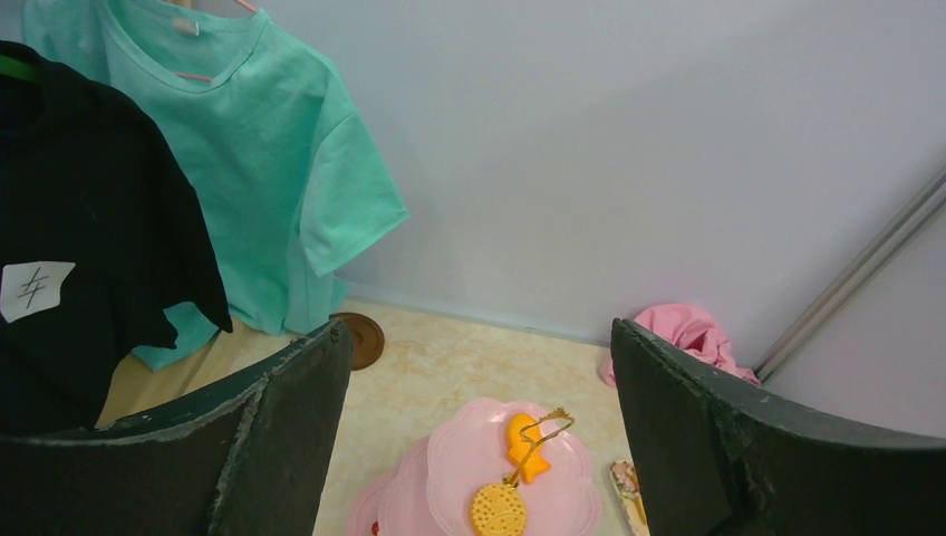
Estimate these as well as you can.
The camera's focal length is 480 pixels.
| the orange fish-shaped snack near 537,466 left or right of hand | Right. |
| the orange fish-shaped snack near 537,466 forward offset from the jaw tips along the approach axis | 5.9 centimetres. |
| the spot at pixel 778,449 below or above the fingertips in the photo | Below. |
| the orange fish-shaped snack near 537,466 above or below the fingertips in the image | Below. |
